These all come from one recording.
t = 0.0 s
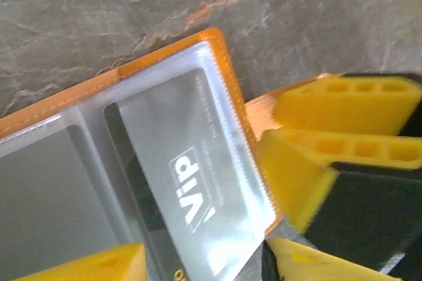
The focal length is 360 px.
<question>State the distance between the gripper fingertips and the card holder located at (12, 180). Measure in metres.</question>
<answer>0.06 m</answer>
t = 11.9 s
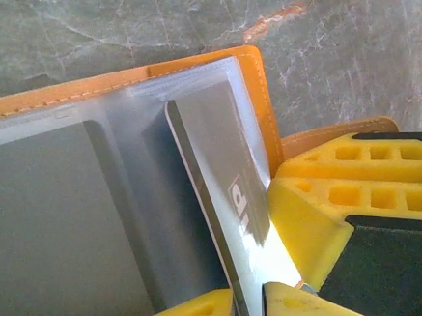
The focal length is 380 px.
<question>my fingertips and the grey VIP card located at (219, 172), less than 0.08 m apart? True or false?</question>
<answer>true</answer>
